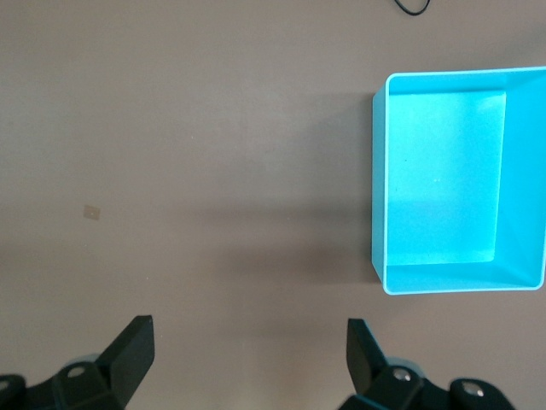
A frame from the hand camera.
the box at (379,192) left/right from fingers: Right 0.176 meters
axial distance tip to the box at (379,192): 0.355 meters
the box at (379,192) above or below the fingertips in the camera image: Above
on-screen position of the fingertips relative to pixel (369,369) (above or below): Above
